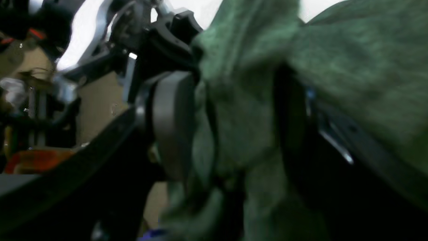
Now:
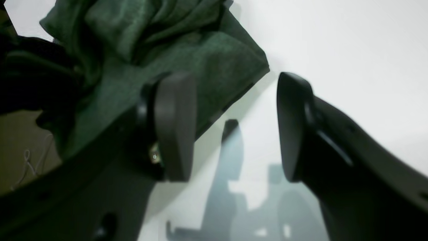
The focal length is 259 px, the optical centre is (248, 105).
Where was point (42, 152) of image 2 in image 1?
[125, 108]
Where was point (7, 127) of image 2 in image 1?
[102, 80]
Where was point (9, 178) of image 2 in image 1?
[96, 124]
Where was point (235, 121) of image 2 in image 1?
hidden
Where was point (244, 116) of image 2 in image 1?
out of view
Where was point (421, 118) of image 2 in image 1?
out of view
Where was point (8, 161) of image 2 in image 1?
[98, 109]
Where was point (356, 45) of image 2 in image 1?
out of view
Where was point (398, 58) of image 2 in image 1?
out of view
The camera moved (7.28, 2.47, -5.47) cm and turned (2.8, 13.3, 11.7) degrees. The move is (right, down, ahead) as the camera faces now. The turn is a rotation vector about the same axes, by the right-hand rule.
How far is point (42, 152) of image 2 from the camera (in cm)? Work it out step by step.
In image 1: (125, 108)
Lens distortion: small
Without the rotation = (125, 108) rotated by (-2.8, -13.3, -11.7) degrees = (45, 158)
Shift in y = 158 − 152 = 6 px, too small to triangulate
Estimated depth ≈ 157.5 cm
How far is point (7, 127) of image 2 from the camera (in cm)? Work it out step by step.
In image 1: (102, 80)
Lens distortion: small
Without the rotation = (102, 80) rotated by (-2.8, -13.3, -11.7) degrees = (8, 132)
Shift in y = 132 − 127 = 5 px, too small to triangulate
Estimated depth ≈ 175.1 cm
